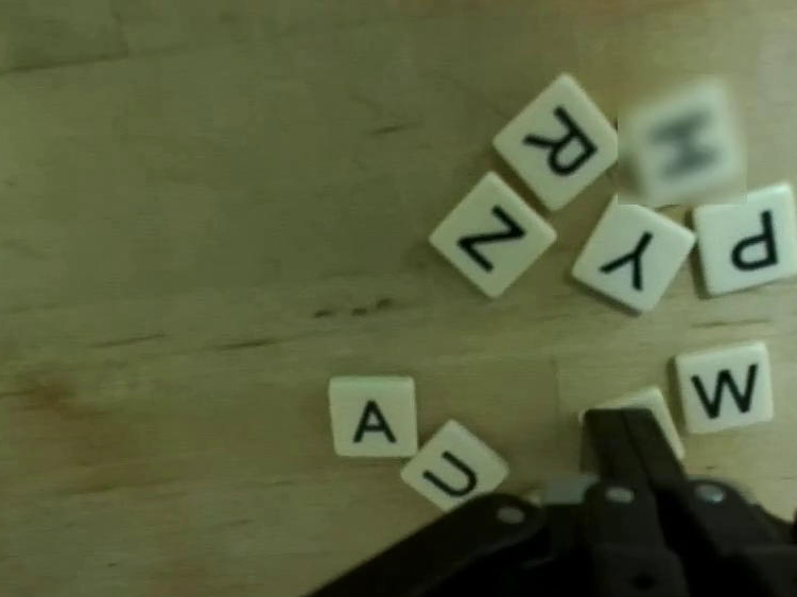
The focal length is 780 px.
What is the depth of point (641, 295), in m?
0.157
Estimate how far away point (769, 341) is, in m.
0.165
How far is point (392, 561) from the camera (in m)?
0.108
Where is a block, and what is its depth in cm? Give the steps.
Position in the image: (559, 140)
Edges: (521, 177), (599, 109)
Apparent size = √((599 - 521)² + (177 - 109)²) = 103 px
True size ≈ 1.9 cm
Distance from the camera = focal length · true size / apparent size = 780 · 1.9 / 103 = 14.4 cm
